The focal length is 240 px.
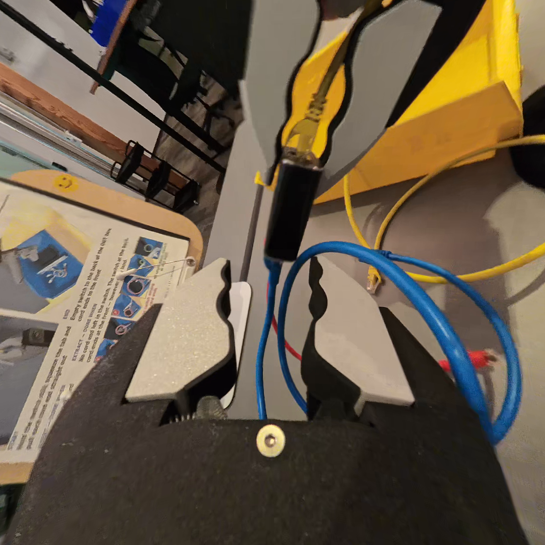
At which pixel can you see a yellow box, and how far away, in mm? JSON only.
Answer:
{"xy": [434, 131], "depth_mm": 235}

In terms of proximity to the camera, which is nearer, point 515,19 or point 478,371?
point 478,371

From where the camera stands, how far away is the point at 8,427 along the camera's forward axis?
0.238m

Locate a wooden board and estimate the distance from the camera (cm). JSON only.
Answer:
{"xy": [191, 233], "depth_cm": 36.9}

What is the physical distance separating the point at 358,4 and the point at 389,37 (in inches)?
1.26

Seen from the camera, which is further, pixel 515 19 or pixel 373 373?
pixel 515 19

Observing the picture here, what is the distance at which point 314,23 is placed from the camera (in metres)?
0.096

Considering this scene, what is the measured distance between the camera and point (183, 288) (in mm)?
100

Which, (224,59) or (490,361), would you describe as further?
(224,59)

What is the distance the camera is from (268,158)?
135 millimetres

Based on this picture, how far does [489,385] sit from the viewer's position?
0.668ft

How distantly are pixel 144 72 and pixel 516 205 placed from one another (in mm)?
2969

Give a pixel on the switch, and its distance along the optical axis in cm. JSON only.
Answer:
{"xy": [292, 207], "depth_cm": 12.8}

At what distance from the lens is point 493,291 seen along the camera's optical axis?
223mm

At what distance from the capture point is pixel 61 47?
128.8cm

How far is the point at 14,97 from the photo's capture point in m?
1.993

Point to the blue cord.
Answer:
(263, 344)

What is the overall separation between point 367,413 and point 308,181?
101 millimetres

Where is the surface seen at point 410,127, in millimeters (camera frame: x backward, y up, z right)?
(-233, 143, 135)

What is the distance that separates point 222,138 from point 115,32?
47.50 inches

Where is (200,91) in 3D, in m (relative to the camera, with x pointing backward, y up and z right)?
(-2.420, 1.829, -0.731)
